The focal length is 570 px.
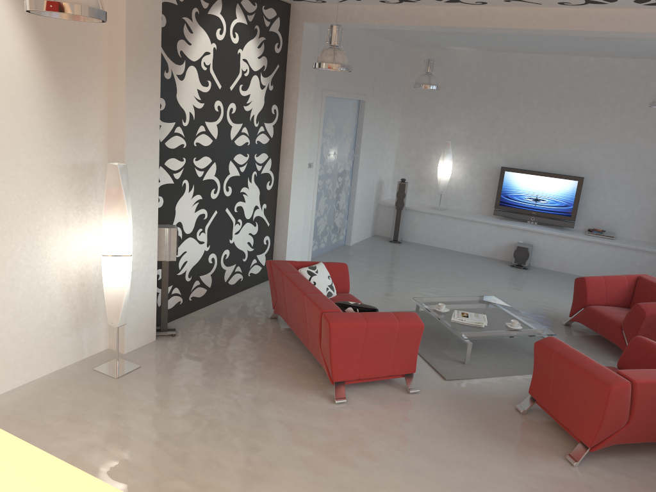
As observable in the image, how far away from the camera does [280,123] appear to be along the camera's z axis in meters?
7.19

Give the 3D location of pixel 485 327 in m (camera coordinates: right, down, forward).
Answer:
(1.64, 0.84, 5.91)

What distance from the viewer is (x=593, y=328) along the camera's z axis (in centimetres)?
646

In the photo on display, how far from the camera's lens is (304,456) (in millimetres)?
3975

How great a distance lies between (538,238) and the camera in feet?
31.5

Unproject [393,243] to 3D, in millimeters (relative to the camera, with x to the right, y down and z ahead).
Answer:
(1199, -41, 10376)

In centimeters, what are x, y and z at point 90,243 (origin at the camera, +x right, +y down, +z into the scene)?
(-204, -2, 487)

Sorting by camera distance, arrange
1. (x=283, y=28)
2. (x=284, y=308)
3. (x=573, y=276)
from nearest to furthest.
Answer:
1. (x=284, y=308)
2. (x=283, y=28)
3. (x=573, y=276)

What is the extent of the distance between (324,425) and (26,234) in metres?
2.70

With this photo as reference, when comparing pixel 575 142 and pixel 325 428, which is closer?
pixel 325 428

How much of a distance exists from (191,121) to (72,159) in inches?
57.1

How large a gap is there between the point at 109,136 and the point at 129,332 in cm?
177

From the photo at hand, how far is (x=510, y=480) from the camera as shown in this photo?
392cm

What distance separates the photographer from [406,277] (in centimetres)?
838

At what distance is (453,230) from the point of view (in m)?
10.3

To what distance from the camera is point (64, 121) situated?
4.41 meters

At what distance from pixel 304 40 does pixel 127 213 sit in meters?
3.54

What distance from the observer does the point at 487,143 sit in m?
10.3

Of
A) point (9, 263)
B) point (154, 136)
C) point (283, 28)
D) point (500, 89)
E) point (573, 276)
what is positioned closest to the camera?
point (9, 263)

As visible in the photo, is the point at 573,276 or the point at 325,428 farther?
the point at 573,276

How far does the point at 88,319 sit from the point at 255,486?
2336mm

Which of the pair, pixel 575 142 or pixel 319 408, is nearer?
pixel 319 408

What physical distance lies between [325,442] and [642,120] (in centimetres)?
789
